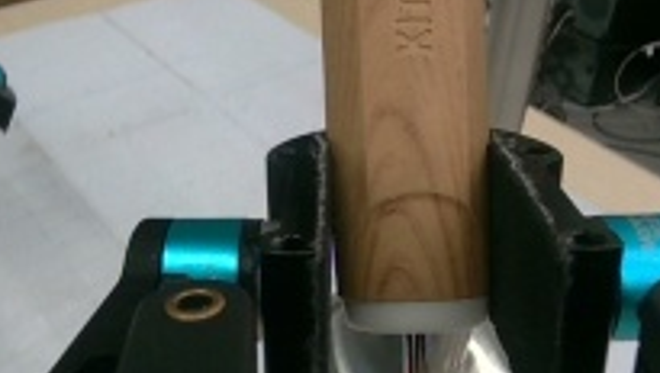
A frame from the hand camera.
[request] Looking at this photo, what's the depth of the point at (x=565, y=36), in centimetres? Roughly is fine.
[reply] 176
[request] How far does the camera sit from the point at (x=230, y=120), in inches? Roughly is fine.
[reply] 20
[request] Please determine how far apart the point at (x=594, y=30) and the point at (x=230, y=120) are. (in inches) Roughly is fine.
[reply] 54
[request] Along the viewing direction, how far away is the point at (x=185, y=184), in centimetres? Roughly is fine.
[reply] 46
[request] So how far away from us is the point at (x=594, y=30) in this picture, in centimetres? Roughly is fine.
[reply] 166
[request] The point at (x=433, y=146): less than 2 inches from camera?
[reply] no
